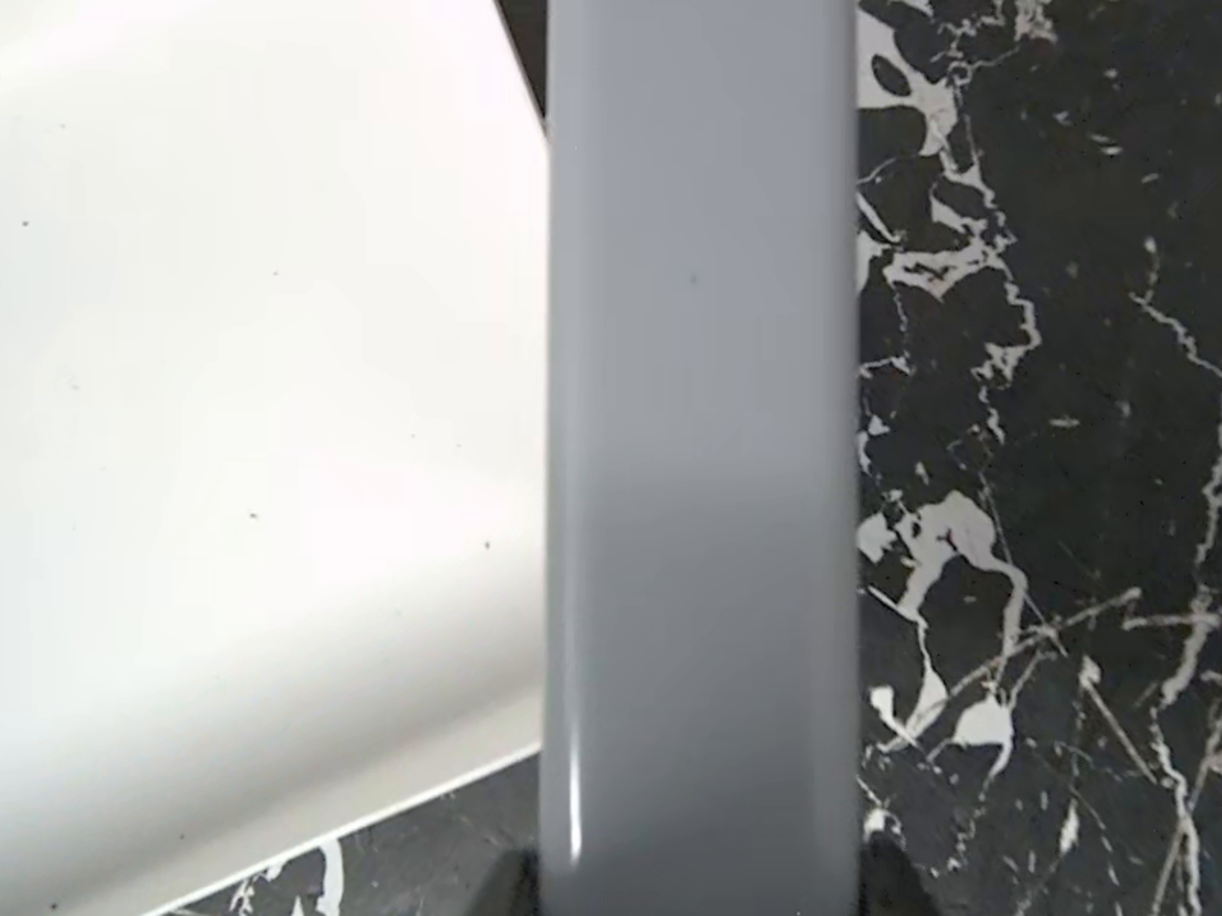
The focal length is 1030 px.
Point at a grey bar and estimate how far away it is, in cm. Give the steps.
Location: (696, 773)
Edges: (552, 390), (855, 393)
Span in the image = √((855 − 552)² + (393 − 390)²) = 303 px
True span ≈ 2.3 cm
Depth = focal length × true span / span in the image = 1030 × 2.3 / 303 = 7.8 cm
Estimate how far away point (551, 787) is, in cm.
7.7
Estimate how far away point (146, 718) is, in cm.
20.0
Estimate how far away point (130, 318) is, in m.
0.22
